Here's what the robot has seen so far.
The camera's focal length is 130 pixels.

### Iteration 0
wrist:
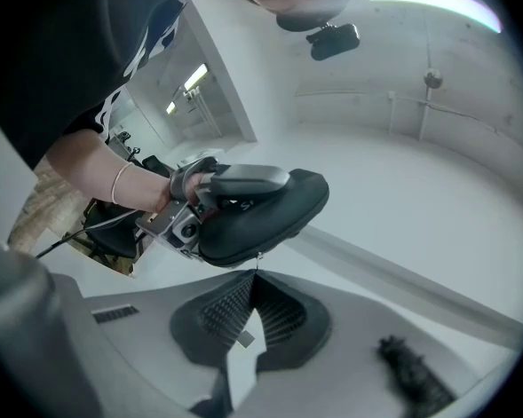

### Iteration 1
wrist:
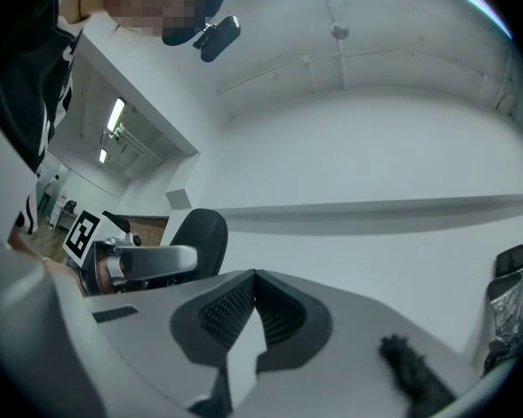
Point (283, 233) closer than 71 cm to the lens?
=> no
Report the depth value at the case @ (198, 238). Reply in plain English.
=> The case @ (198, 238) sits about 14.6 cm away.
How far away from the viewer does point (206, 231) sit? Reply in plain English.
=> The camera is 14.9 cm from point (206, 231).
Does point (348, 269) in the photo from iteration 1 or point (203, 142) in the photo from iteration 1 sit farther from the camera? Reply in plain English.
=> Point (203, 142) in the photo from iteration 1 is further away.
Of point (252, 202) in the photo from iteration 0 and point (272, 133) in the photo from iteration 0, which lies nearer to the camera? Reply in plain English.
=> Point (252, 202) in the photo from iteration 0, it seems.
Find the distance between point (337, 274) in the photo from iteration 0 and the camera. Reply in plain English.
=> Approximately 69.2 cm.
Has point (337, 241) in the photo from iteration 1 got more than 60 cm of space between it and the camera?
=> yes
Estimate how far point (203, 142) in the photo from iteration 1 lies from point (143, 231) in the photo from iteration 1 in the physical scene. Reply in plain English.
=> About 192.4 cm apart.
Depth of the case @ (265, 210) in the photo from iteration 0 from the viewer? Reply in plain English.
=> I'd estimate 11.7 cm.
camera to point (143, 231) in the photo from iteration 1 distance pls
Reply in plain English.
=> It's about 189.1 cm away.
